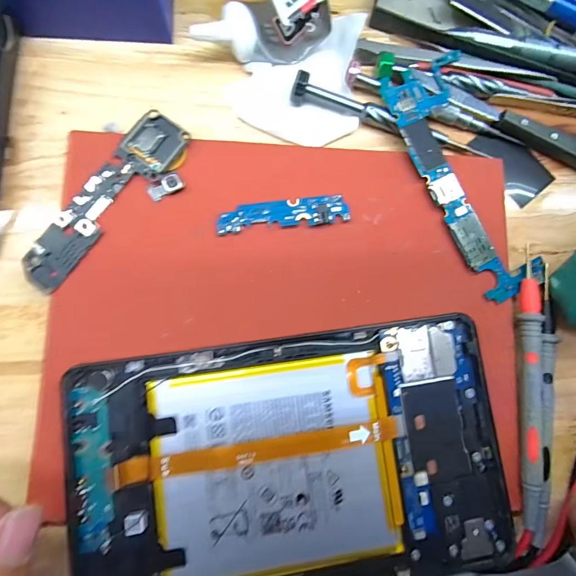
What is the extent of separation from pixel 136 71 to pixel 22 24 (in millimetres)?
66

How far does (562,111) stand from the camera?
8.76 inches

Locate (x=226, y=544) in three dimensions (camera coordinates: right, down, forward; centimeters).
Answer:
(-2.9, 12.1, 17.8)

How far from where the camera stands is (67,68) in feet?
0.66

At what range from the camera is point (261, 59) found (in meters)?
0.20

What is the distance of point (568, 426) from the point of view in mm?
211

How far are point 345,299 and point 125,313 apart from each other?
0.11 metres

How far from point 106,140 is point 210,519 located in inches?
7.98

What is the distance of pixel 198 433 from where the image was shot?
181 mm

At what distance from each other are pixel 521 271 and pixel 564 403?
8.1cm

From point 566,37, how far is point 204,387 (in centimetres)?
30.7

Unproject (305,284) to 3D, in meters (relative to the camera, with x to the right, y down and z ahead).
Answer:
(0.009, -0.002, 0.194)

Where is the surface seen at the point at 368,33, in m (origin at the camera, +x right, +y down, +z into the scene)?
(0.050, -0.161, 0.220)

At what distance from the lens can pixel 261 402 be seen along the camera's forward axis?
0.18m

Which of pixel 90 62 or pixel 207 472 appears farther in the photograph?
pixel 90 62

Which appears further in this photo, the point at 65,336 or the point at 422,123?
the point at 422,123

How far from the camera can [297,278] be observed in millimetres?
194

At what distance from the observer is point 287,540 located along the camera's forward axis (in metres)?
0.18

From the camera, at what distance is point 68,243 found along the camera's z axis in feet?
0.61

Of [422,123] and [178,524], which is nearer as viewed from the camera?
[178,524]
